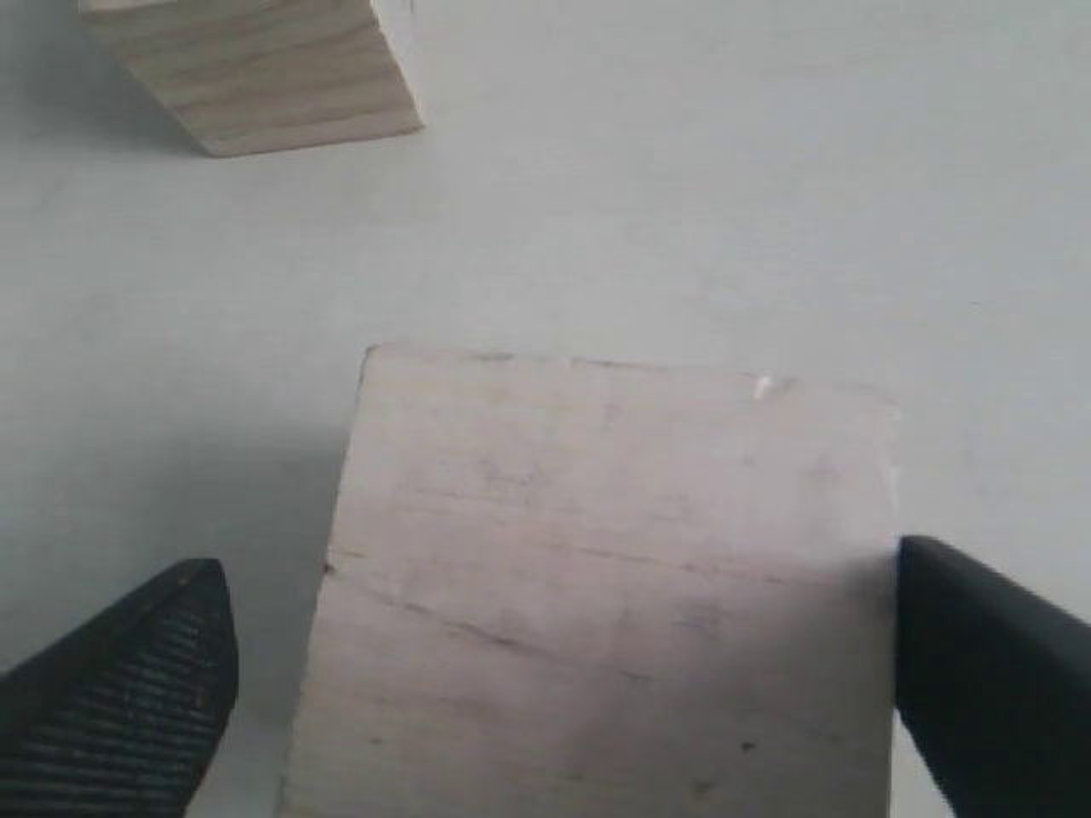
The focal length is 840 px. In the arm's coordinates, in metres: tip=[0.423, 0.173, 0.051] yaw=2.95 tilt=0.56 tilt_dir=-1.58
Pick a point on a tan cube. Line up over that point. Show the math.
Tan cube: pixel (259, 75)
Spot straight below the gripper: (553, 612)
Error right in the image ≈ -0.076 m
Error up in the image ≈ 0.117 m
Image right, in the arm's axes = (cos(yaw), sin(yaw)) = (cos(2.95), sin(2.95)) = (-0.982, 0.190)
Image up, in the arm's axes = (-sin(yaw), cos(yaw)) = (-0.190, -0.982)
Move = error right × image right + error up × image up = -0.076 × (-0.982, 0.190) + 0.117 × (-0.190, -0.982) = (0.052, -0.129) m
New position = tip + move = (0.423, 0.173) + (0.052, -0.129) = (0.475, 0.044) m
Distance to move = √(0.052² + (-0.129)²) = 0.139 m
Lined up before the move (within 0.02 m)? 0.139 ≥ 0.02, so no
